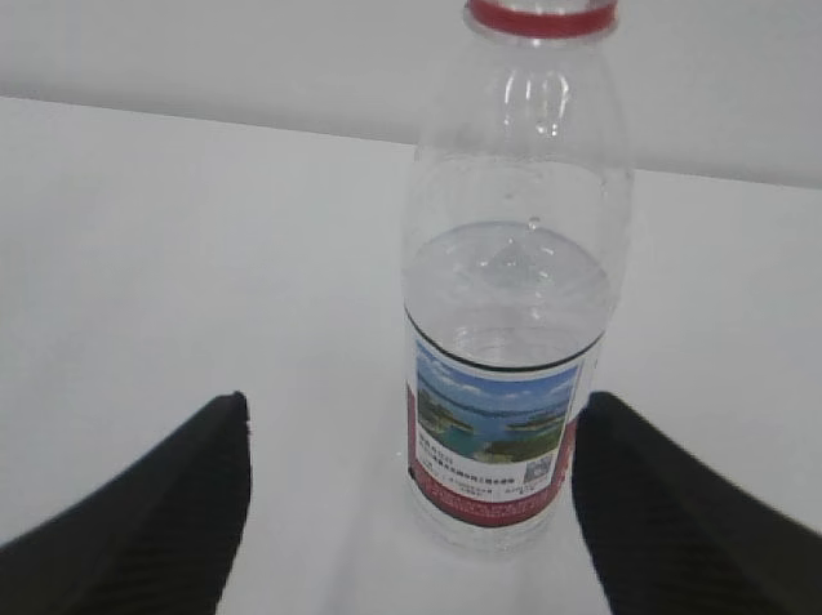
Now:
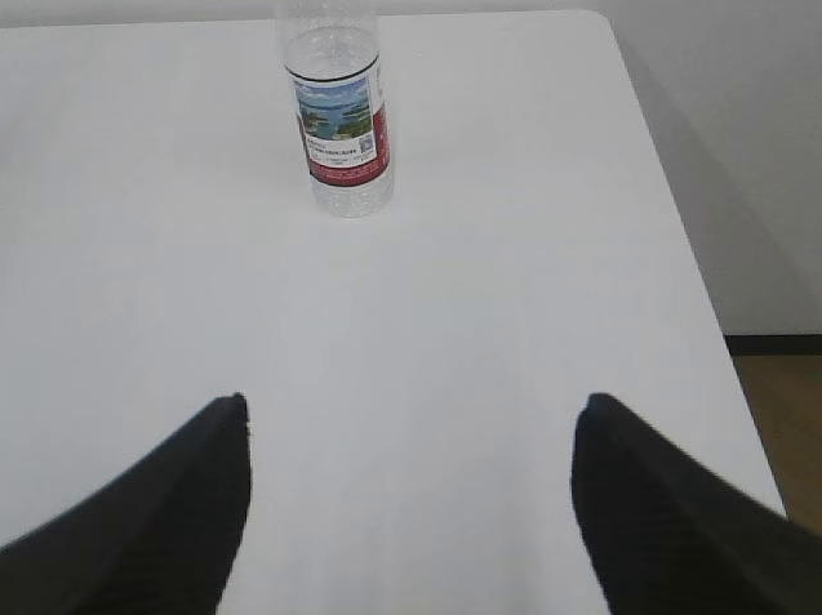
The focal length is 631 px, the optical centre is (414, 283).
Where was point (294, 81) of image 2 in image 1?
[419, 344]
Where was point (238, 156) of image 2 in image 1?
[298, 376]
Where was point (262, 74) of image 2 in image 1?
[366, 236]
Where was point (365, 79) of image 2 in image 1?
[575, 369]
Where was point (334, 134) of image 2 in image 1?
[479, 452]
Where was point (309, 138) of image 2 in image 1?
[422, 433]
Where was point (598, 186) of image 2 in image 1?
out of view
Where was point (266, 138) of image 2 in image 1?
[350, 349]
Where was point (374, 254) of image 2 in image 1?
out of view
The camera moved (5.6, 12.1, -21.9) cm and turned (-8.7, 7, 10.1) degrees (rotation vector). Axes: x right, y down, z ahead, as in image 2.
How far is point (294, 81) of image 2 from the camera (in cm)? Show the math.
Match in image 1: (419, 344)
Lens distortion: small
Corrected for the turn = (419, 344) rotated by (8.7, -7, -10.1) degrees = (344, 253)
Shift in y = 253 - 81 = 172 px
Pixels from centre = 253 - 283 = -30 px
Depth = (focal length × move down - pixels from centre × move ahead) / shift = (631 × 12.1 - (-30) × (-21.9)) / 172 = (7635.1 - 657) / 172 = 6978.1 / 172 = 40.6 cm
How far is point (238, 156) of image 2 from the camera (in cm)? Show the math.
Match in image 1: (298, 376)
Lens distortion: small
Corrected for the turn = (298, 376) rotated by (8.7, -7, -10.1) degrees = (229, 307)
Shift in y = 307 - 156 = 151 px
Pixels from centre = 307 - 283 = 24 px
Depth = (focal length × move down - pixels from centre × move ahead) / shift = (631 × 12.1 - 24 × (-21.9)) / 151 = (7635.1 - (-525.6)) / 151 = 8160.7 / 151 = 54.0 cm
